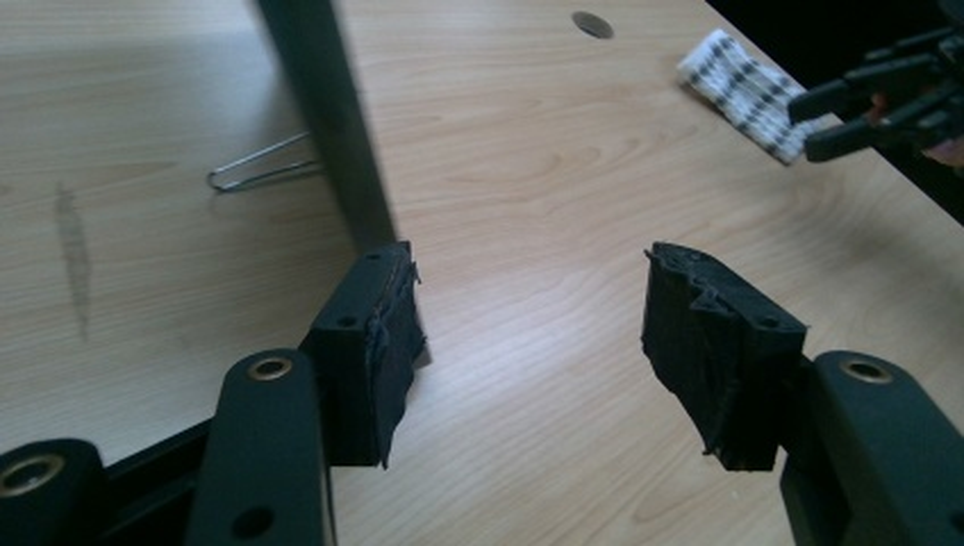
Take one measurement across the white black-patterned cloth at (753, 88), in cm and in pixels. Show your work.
Physical span ≈ 6.8 cm
Endpoints: (730, 120), (771, 66)
Span in the image = √((771 - 730)² + (120 - 66)²) = 68 px
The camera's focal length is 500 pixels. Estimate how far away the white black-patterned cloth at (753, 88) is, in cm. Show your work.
Depth = focal length × physical span / span in the image = 500 × 6.8 / 68 = 50.0 cm
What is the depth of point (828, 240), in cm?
42.7
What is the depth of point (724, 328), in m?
0.077
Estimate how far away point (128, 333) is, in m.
0.219
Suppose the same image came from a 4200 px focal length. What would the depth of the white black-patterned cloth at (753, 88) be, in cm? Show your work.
Depth = focal length × physical span / span in the image = 4200 × 6.8 / 68 = 420.0 cm
